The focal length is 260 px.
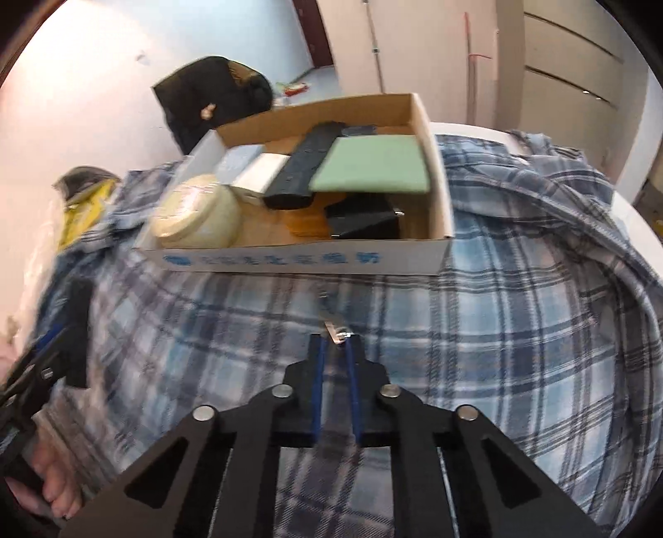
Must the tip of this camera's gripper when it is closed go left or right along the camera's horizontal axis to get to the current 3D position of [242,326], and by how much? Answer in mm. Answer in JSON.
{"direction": "left", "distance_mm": 59}

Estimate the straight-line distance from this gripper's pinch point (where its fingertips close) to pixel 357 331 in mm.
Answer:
19

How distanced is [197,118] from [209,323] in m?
1.42

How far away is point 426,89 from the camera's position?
1.08 m

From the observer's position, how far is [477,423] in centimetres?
5.8

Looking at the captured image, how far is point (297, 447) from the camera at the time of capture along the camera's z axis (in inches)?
2.65

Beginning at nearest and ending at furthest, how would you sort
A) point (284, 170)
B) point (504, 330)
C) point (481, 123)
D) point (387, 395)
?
point (387, 395) → point (504, 330) → point (284, 170) → point (481, 123)

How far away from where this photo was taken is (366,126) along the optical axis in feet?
0.68

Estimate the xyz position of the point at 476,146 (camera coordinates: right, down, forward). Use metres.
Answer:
(0.142, -0.126, 0.195)

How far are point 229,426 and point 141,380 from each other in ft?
0.51

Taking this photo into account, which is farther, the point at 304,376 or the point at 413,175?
the point at 413,175

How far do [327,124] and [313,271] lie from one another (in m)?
0.17

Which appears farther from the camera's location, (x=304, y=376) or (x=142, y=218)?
(x=142, y=218)

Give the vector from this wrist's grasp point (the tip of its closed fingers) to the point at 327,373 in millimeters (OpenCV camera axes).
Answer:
(-3, 17, 4)

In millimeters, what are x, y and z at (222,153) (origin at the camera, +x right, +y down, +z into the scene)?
(-135, -153, 272)

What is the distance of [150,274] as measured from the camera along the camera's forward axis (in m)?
0.21

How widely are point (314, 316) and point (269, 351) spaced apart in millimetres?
34

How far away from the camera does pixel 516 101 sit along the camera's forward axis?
67.6 cm

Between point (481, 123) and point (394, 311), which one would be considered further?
point (481, 123)

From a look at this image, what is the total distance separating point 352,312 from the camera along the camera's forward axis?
148 mm

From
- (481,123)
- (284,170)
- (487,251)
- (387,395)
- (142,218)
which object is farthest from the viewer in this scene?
(481,123)

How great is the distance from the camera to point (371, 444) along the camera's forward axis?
0.216 feet

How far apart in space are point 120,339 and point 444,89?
64.17 inches

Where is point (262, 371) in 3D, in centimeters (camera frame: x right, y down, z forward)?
(-4.1, 5.6, 14.1)

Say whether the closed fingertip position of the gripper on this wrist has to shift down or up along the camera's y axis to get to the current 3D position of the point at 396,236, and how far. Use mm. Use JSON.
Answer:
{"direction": "up", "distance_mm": 60}

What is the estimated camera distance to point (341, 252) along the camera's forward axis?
0.14 m

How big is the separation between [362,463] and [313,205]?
15.3 centimetres
